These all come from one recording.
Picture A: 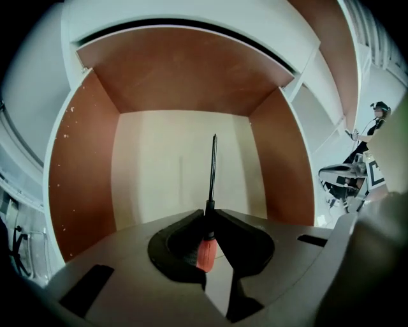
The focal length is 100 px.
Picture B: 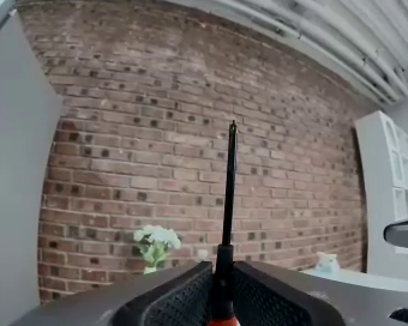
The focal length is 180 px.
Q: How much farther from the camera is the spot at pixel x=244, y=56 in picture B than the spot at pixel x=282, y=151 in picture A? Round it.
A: 102 cm.
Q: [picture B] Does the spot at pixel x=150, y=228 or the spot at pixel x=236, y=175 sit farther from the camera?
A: The spot at pixel x=236, y=175.
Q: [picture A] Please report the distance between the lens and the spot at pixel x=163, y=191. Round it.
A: ~13 cm.
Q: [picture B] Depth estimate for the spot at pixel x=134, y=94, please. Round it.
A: ~86 cm.
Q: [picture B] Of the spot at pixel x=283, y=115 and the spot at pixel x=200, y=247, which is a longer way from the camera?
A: The spot at pixel x=283, y=115.
